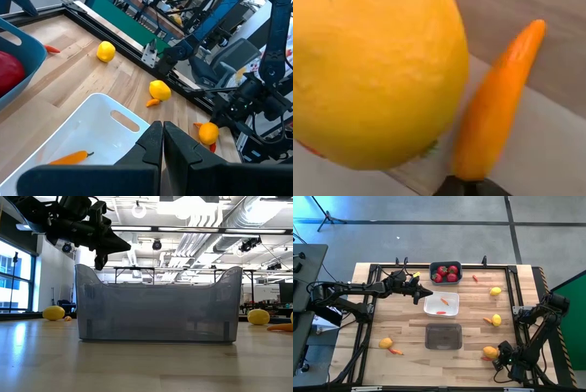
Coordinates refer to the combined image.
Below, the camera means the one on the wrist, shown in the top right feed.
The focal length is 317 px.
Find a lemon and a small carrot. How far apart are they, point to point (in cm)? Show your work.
Lemon: pixel (329, 51), depth ≈ 6.1 cm
Small carrot: pixel (494, 103), depth ≈ 9.5 cm
Gap across the image ≈ 3.8 cm
Depth gap = 9.5 − 6.1 = 3.4 cm
Straight-line distance = √(gap across the image² + depth gap²) = √(3.8² + 3.4²) = 5.1 cm
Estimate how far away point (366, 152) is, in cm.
7.2
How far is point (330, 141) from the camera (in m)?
0.07
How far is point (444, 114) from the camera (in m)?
0.08
